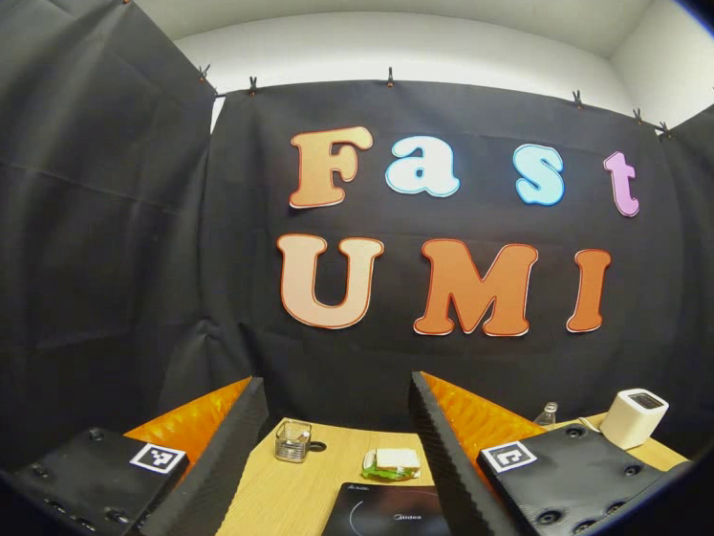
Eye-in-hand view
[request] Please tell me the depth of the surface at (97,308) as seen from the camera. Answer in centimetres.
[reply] approx. 48.9 cm
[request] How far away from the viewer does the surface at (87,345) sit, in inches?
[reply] approx. 17.4 in
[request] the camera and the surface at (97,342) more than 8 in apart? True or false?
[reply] true
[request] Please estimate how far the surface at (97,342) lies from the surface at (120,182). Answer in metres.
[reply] approx. 0.436 m
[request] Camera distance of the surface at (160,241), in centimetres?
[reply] approx. 72.7 cm
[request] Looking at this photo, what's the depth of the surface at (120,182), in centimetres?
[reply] approx. 55.3 cm
